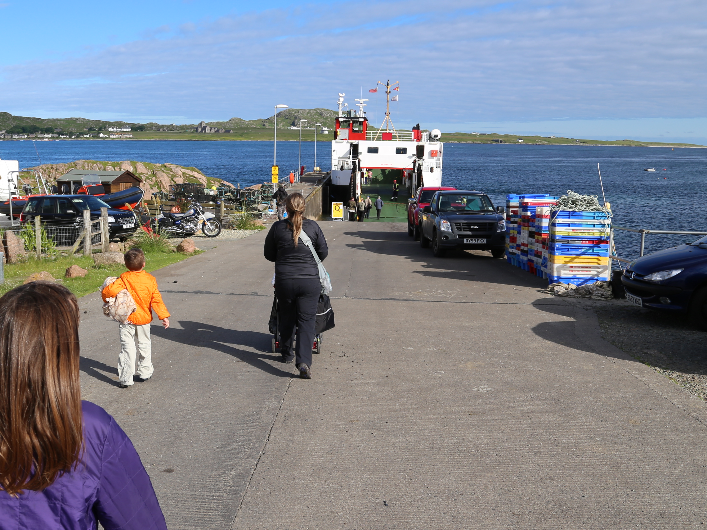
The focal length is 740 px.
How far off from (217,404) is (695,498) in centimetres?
379

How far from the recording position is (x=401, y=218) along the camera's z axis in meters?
36.0

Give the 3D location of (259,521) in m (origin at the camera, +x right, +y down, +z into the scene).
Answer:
(-0.56, 1.53, 4.41)

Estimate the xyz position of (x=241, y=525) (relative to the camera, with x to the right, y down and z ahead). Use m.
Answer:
(-0.66, 1.53, 4.35)

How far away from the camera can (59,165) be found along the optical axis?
54.2 metres

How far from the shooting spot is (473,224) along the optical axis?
18902mm

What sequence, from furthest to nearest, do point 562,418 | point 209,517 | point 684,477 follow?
point 562,418 > point 684,477 > point 209,517

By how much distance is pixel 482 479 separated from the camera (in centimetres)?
518

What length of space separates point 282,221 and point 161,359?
2.21 meters

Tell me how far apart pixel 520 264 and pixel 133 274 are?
1129 cm

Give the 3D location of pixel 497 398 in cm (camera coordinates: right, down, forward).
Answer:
(132, 123, 711)

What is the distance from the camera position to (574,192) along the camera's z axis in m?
14.3

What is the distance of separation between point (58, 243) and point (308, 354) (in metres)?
14.4

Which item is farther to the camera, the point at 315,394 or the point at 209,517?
the point at 315,394

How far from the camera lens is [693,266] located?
10.5 metres

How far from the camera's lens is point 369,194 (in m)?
41.9

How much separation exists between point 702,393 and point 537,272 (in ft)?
26.8

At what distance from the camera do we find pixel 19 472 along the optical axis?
191 centimetres

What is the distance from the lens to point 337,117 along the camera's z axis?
4369cm

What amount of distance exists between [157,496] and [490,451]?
2.48 meters

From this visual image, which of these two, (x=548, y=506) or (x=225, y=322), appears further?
(x=225, y=322)

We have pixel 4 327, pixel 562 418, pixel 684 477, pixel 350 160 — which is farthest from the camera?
pixel 350 160

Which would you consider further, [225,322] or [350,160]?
[350,160]
